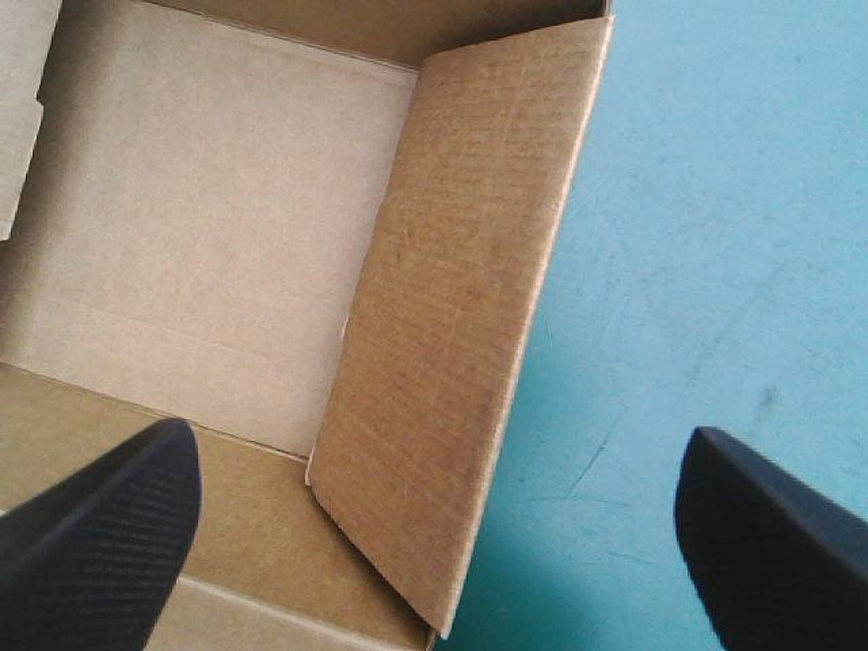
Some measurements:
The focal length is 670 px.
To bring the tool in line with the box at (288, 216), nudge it left.
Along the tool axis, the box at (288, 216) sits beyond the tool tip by 0.19 metres.
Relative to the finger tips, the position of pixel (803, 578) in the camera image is lower.
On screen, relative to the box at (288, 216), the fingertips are lower.
